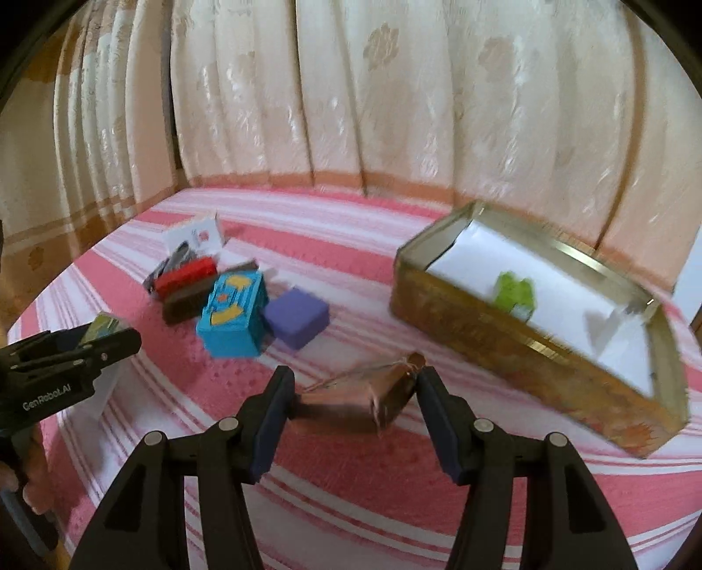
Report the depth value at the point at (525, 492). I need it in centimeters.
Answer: 10.2
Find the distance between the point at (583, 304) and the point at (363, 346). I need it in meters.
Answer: 0.249
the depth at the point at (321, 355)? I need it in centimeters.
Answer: 18.5
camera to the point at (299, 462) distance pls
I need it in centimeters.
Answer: 12.6
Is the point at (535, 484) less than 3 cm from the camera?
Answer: No
